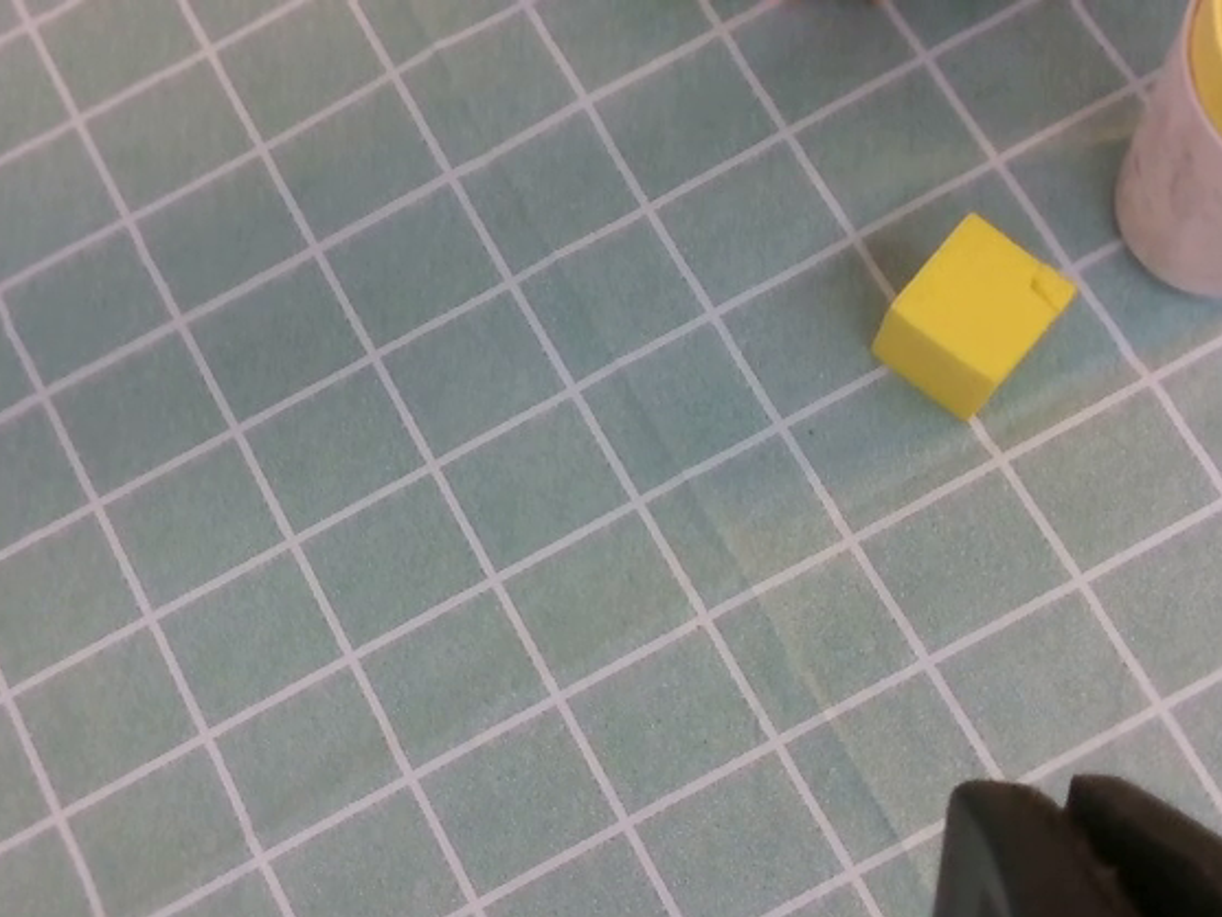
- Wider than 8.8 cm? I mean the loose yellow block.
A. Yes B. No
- B.
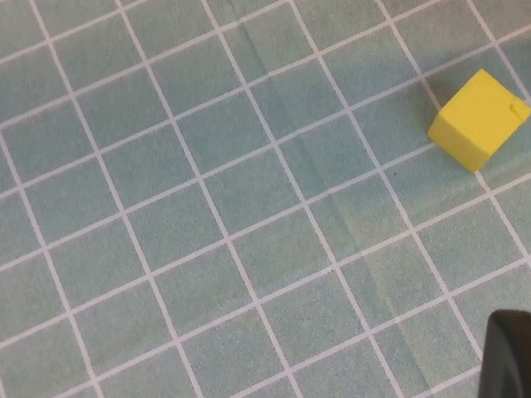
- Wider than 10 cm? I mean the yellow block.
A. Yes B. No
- B.
